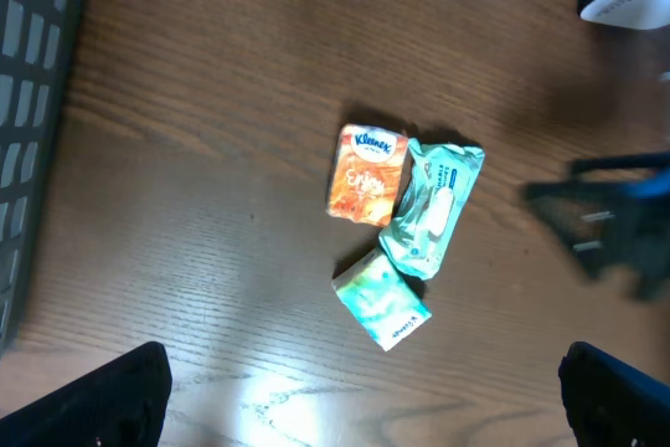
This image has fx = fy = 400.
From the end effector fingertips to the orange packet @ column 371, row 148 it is 0.234 meters.
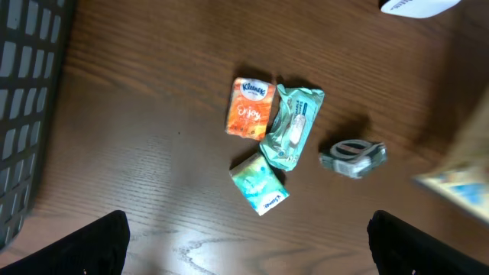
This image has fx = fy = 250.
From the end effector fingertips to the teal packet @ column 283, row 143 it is 0.240 meters.
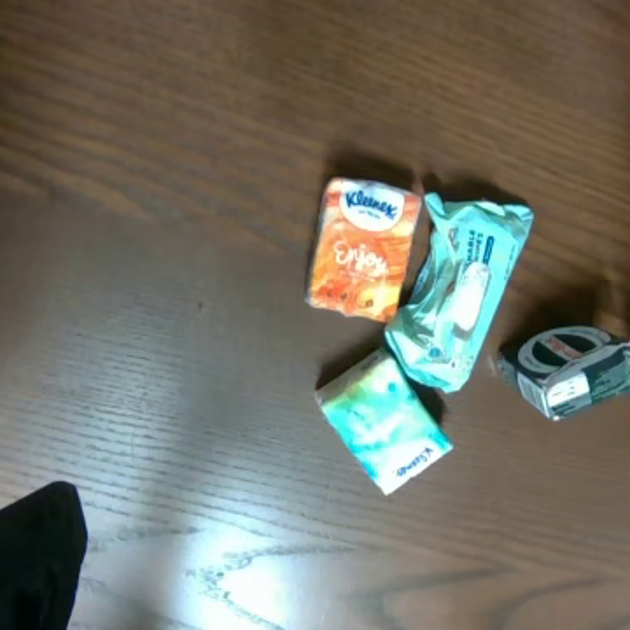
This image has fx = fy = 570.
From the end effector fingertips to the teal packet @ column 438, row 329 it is 0.240 meters.
